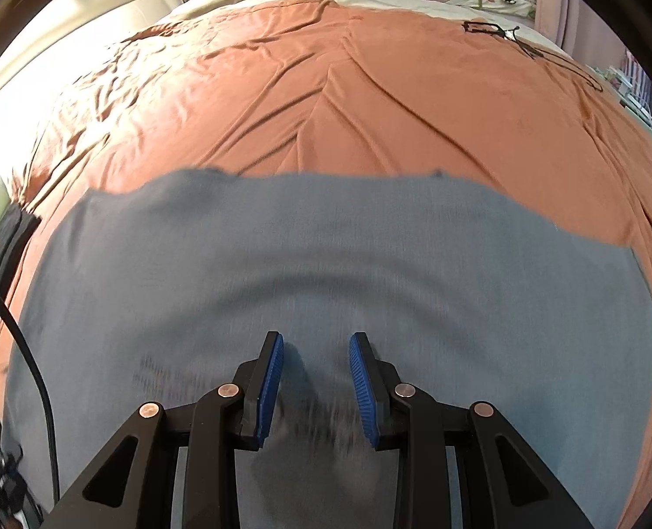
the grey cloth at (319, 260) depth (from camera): 124 millimeters
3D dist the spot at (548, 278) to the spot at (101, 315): 248 millimeters
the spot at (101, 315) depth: 128 millimeters
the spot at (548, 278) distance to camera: 103 millimeters
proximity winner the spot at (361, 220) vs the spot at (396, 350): the spot at (396, 350)
